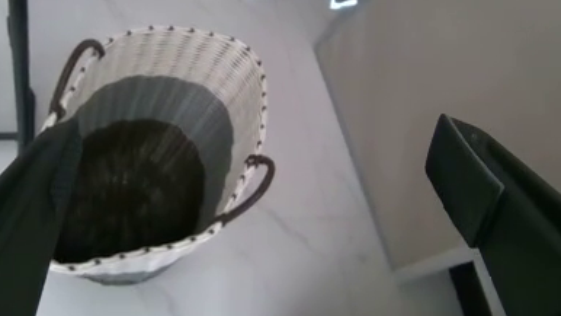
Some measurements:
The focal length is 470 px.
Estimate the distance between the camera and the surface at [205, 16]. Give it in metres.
1.47 meters.
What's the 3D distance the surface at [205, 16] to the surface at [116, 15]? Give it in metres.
0.28 meters.
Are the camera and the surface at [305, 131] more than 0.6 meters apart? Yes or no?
Yes.
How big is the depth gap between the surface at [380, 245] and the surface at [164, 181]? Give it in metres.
0.24 meters.
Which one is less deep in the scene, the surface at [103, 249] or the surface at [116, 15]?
The surface at [103, 249].
